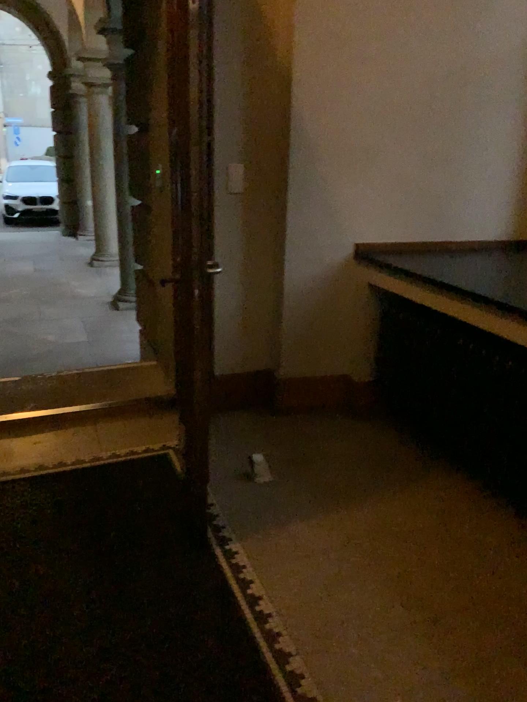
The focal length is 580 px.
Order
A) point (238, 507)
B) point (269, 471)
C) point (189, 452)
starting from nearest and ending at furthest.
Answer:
point (189, 452), point (238, 507), point (269, 471)

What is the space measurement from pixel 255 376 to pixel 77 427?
100cm

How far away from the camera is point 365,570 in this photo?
6.74 ft

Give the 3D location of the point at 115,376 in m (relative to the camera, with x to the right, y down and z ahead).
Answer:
(-0.90, 0.20, 3.57)

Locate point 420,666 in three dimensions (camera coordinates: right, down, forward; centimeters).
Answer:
(46, 94, 168)

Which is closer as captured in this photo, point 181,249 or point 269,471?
point 181,249

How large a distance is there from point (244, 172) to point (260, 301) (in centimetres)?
69

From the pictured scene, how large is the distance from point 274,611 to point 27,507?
3.71ft

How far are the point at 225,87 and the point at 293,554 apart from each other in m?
2.09

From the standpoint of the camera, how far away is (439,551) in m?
2.17

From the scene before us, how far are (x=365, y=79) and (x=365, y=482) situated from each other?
74.8 inches

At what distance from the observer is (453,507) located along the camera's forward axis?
7.99ft

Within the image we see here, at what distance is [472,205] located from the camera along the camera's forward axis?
3127 mm

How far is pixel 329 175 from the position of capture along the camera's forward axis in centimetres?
290

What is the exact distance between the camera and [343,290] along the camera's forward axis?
3.12m

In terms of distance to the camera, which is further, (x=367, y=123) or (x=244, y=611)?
(x=367, y=123)

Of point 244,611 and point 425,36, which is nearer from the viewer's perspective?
point 244,611

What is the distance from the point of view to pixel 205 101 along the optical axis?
1717 mm

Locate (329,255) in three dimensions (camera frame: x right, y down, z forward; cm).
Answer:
(35, -46, 304)

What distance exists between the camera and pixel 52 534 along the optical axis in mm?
2197

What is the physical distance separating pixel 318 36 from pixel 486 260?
1481 millimetres

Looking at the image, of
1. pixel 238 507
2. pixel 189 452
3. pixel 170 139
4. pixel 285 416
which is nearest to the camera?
pixel 170 139

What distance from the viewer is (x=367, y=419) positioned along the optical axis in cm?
318
